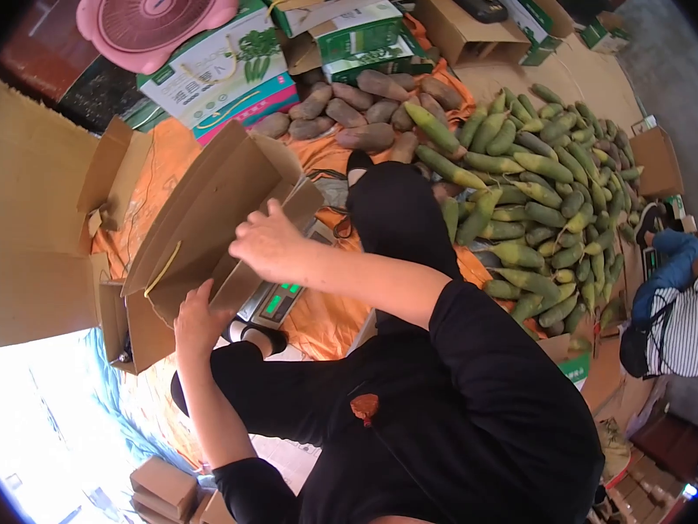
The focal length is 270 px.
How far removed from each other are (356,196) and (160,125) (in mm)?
978

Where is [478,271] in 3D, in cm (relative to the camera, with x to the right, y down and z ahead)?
(40.1, 3.1, 76.0)

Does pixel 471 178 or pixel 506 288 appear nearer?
pixel 471 178

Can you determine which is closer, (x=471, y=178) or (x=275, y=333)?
(x=471, y=178)

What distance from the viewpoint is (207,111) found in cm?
62.4

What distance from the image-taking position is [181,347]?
11.58 inches

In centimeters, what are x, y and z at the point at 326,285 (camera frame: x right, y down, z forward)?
(-2.5, 2.6, 29.4)

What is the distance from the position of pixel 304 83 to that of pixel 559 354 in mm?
1292

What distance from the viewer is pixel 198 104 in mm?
571

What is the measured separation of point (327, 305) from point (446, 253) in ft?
1.51

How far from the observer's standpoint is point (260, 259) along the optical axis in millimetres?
307

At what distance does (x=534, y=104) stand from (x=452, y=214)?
656mm

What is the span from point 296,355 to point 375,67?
93.0cm

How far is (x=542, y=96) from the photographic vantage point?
28.00 inches

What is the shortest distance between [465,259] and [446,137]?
36.9cm

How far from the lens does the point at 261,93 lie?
64.0cm

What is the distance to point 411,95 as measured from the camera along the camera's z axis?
726mm

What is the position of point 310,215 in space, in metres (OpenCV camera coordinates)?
(-0.072, -0.086, 0.490)

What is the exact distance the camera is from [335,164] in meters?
0.77

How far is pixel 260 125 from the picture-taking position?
718 mm
